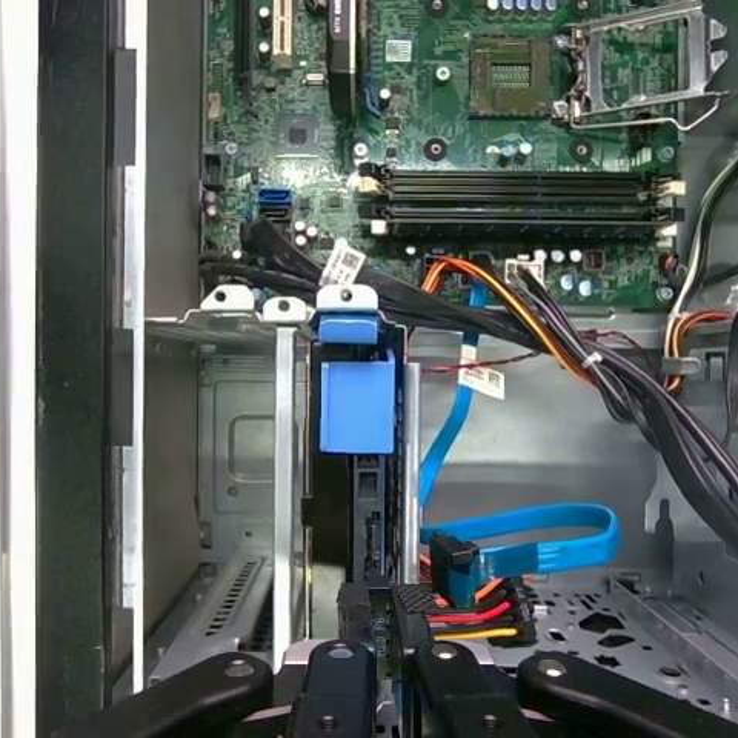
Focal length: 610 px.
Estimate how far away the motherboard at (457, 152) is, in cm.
31.5
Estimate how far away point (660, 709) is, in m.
0.093
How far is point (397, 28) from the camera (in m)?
0.316
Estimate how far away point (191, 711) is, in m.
0.092
